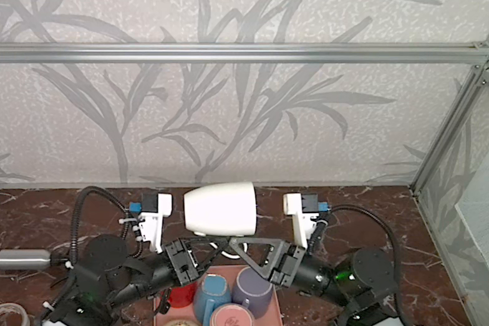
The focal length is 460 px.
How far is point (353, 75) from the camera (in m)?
1.041
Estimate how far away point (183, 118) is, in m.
1.126
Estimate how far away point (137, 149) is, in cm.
119.5
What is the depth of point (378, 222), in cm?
73.5
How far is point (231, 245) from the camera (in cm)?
69.7
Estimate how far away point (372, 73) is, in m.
1.039
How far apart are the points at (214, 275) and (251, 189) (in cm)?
29.3
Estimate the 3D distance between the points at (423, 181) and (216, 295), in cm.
72.4
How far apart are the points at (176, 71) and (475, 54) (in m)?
0.631
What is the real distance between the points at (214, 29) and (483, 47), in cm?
56.1
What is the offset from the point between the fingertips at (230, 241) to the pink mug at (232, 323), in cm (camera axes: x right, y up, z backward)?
2.0, -15.7, -15.0
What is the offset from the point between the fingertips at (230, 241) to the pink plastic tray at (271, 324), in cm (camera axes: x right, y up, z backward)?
11.7, -18.6, -27.6
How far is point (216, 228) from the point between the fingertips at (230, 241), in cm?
3.6
